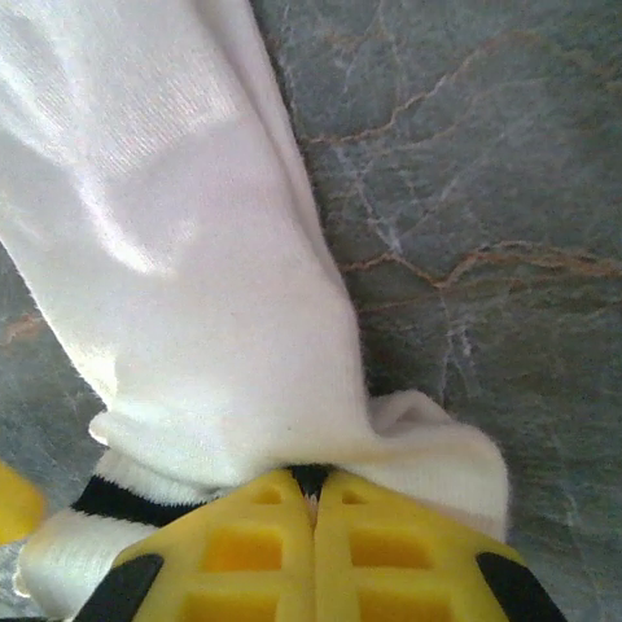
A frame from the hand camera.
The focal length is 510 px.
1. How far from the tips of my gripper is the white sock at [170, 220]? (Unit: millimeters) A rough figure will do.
57 millimeters
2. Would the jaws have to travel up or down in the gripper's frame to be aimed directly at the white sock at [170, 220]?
up
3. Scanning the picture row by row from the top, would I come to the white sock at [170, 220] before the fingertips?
yes
